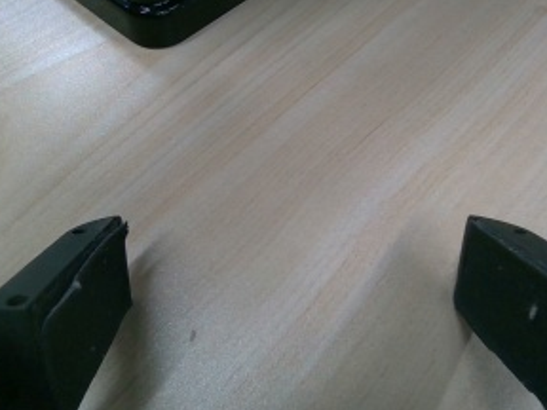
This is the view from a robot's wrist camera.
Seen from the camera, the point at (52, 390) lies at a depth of 60 mm.
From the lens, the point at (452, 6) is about 164 mm away.
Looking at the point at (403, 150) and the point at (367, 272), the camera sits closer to the point at (367, 272).
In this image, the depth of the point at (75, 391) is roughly 66 mm.
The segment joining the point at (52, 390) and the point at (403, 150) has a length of 110 mm.
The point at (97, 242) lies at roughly 77 mm from the camera.
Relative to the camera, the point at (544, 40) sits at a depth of 157 mm.
